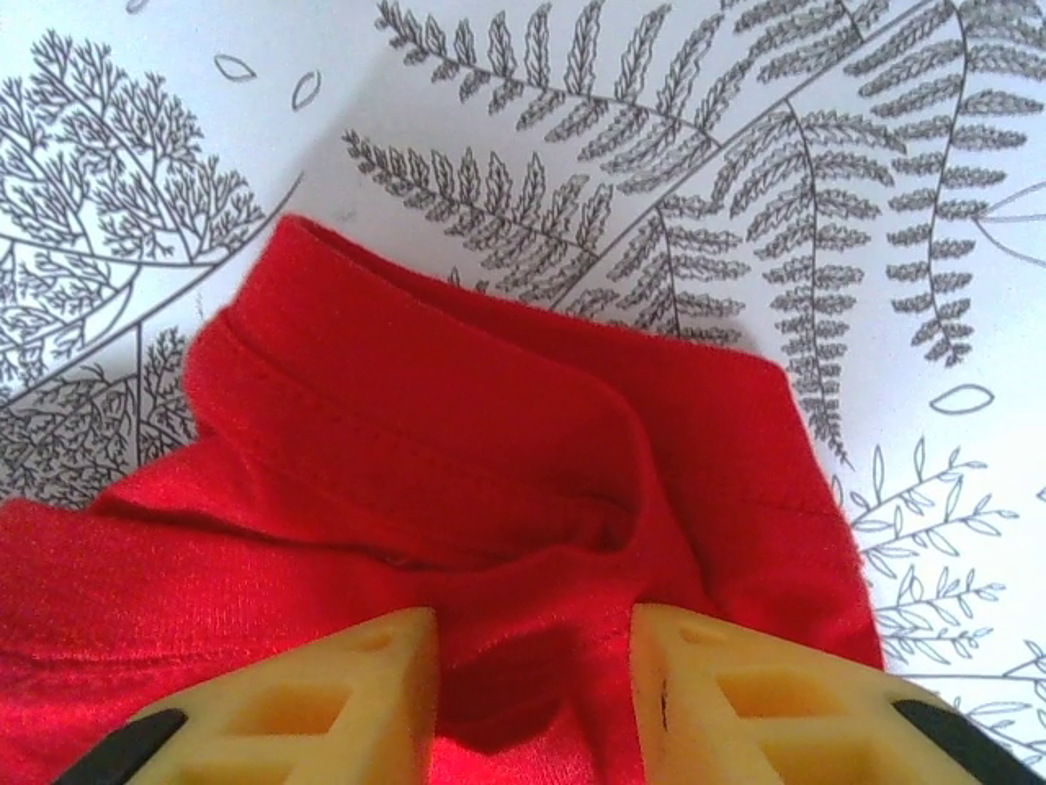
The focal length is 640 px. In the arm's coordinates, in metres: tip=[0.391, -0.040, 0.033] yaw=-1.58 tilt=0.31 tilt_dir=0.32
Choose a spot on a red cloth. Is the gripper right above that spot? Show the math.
Red cloth: at (528, 473)
Going straight down, the gripper lands at: (538, 622)
Offset right in the image ≈ -0.002 m
Offset up in the image ≈ 0.022 m
Image right, in the arm's axes = (cos(yaw), sin(yaw)) = (cos(-1.58), sin(-1.58)) = (-0.009, -1.000)
Image up, in the arm's axes = (-sin(yaw), cos(yaw)) = (1.000, -0.009)
Move = offset right · image right + offset up · image up = -0.002 · (-0.009, -1.000) + 0.022 · (1.000, -0.009) = (0.022, 0.002) m
New position = tip + move = (0.391, -0.040) + (0.022, 0.002) = (0.413, -0.038) m
Distance to move = √(0.022² + 0.002²) = 0.022 m
Lined up (within 0.02 m)? 0.022 ≥ 0.02, so no
